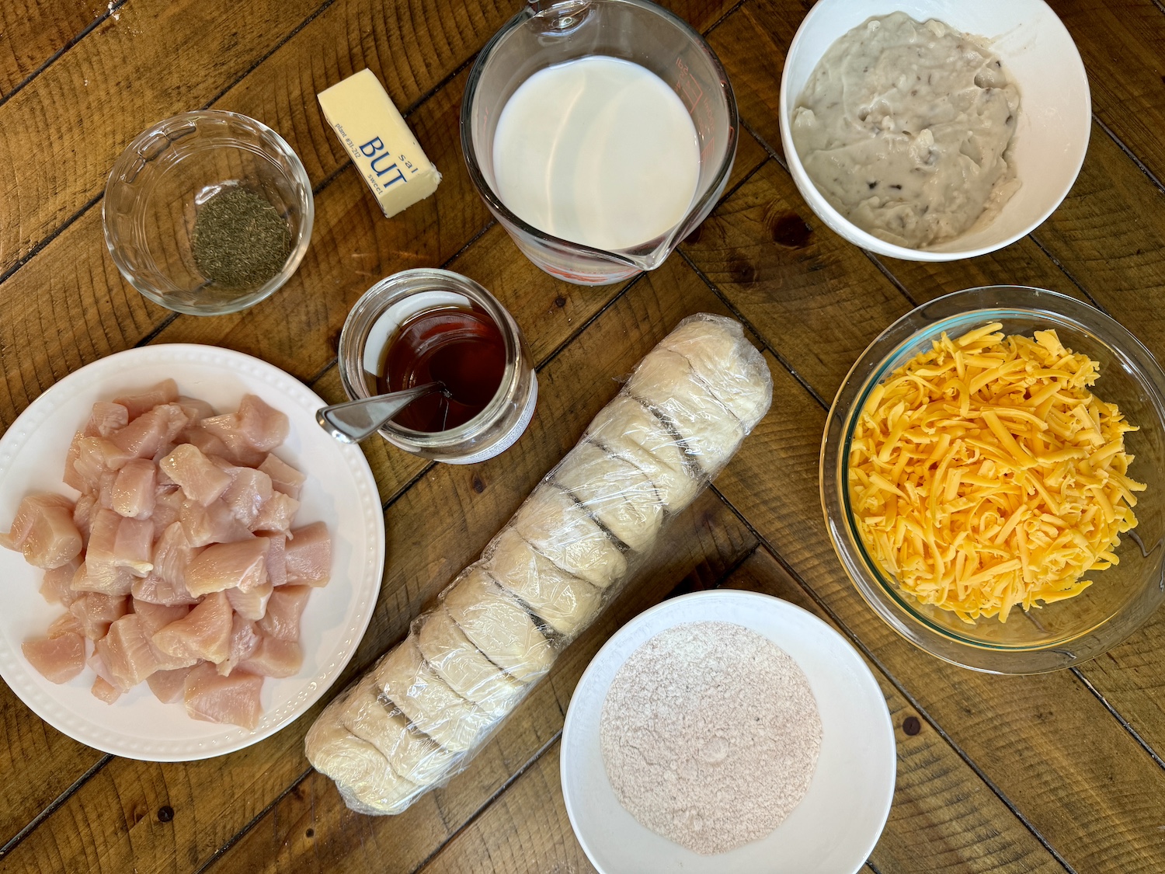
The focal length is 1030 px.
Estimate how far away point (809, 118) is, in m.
0.584
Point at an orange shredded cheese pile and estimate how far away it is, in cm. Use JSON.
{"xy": [992, 473], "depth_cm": 54.8}
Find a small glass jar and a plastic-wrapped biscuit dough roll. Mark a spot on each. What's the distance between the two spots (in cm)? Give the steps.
Small glass jar: at (416, 301), depth ≈ 57.3 cm
Plastic-wrapped biscuit dough roll: at (543, 569), depth ≈ 58.3 cm
Difference in the image plane ≈ 16.5 cm
Depth difference = 58.3 - 57.3 = 1.0 cm
Total distance = √(difference in the image plane² + depth difference²) = √(16.5² + 1.0²) = 16.5 cm
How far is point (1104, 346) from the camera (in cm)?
59.7
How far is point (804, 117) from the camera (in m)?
0.583
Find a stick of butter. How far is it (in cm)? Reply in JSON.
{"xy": [379, 142], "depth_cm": 60.2}
